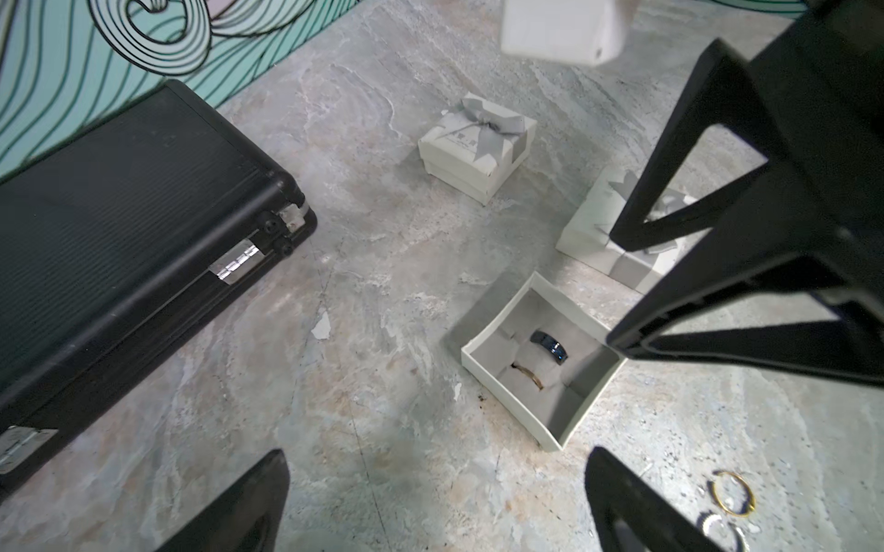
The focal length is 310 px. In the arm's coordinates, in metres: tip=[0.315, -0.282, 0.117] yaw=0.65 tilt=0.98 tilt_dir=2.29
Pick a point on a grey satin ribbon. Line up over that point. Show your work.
Grey satin ribbon: at (498, 129)
Where the gripper would land: (456, 459)
Gap right in the image ≈ 0.046 m
Gap up in the image ≈ 0.230 m
Image right, in the arm's axes = (cos(yaw), sin(yaw)) = (cos(0.65), sin(0.65)) = (0.796, 0.605)
Image up, in the arm's axes = (-sin(yaw), cos(yaw)) = (-0.605, 0.796)
Move = gap right * image right + gap up * image up = 0.046 * (0.796, 0.605) + 0.230 * (-0.605, 0.796) = (-0.103, 0.211) m
Target = tip + move = (0.315, -0.282) + (-0.103, 0.211) = (0.212, -0.071) m
Distance to move = sqrt((-0.103)^2 + 0.211^2) = 0.235 m
Lined up to begin with (within 0.02 m)? 0.235 >= 0.02, so no
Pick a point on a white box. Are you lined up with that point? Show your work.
White box: at (550, 411)
Where the gripper would land: (456, 459)
Gap right in the image ≈ 0.057 m
Gap up in the image ≈ 0.023 m
Image right, in the arm's axes = (cos(yaw), sin(yaw)) = (cos(0.65), sin(0.65)) = (0.796, 0.605)
Image up, in the arm's axes = (-sin(yaw), cos(yaw)) = (-0.605, 0.796)
Move = gap right * image right + gap up * image up = 0.057 * (0.796, 0.605) + 0.023 * (-0.605, 0.796) = (0.031, 0.053) m
Target = tip + move = (0.315, -0.282) + (0.031, 0.053) = (0.346, -0.229) m
Distance to move = sqrt(0.031^2 + 0.053^2) = 0.061 m
Lined up (within 0.02 m)? 0.061 >= 0.02, so no
